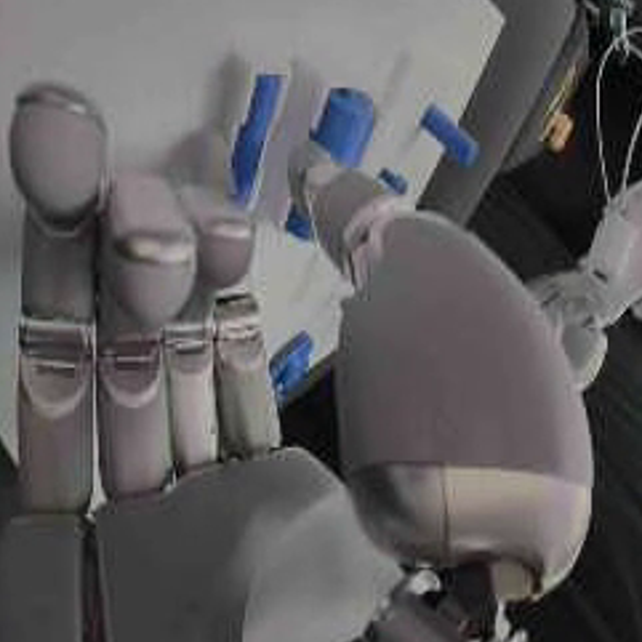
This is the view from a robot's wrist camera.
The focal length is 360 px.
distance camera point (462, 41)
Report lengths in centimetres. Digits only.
22.1
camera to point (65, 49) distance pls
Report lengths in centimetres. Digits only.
6.9
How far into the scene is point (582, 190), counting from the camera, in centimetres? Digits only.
239.3
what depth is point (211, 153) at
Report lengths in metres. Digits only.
0.134
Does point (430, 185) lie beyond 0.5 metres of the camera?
No.
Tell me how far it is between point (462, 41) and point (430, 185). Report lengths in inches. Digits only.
6.1
